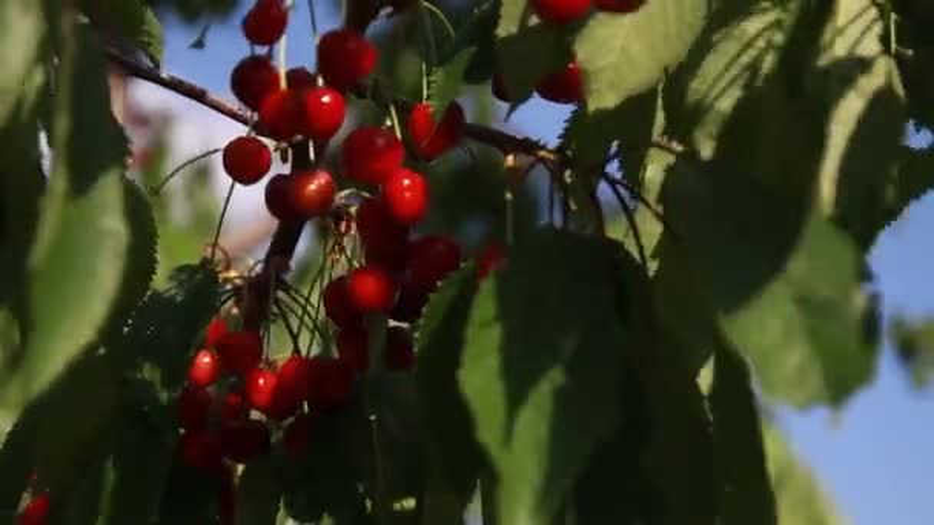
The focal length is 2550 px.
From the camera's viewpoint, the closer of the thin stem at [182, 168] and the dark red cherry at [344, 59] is the dark red cherry.
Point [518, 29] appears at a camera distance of 31.9 inches.
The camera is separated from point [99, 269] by 26.0 inches.
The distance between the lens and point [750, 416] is 31.4 inches.
